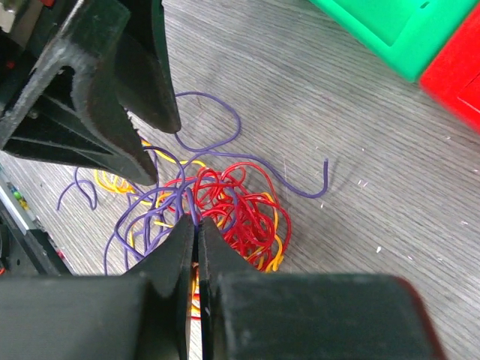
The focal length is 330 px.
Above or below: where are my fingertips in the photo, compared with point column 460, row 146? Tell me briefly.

In the photo, the fingertips are below point column 460, row 146.

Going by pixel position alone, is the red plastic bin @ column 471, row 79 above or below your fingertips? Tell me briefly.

The red plastic bin @ column 471, row 79 appears above the fingertips in the camera image.

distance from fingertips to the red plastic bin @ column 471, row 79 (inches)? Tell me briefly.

Close to 4.6 inches.

